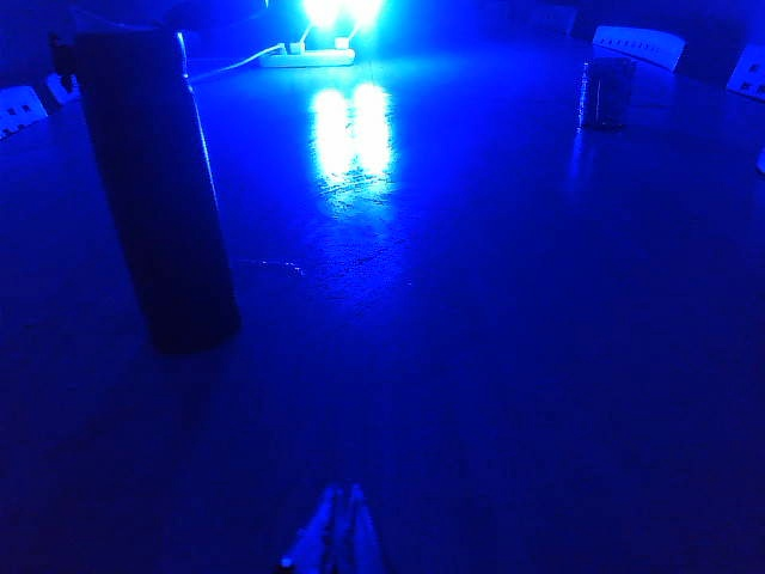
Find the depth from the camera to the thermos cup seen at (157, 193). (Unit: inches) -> around 12.9 in
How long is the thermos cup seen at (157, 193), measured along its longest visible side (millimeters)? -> around 204 mm
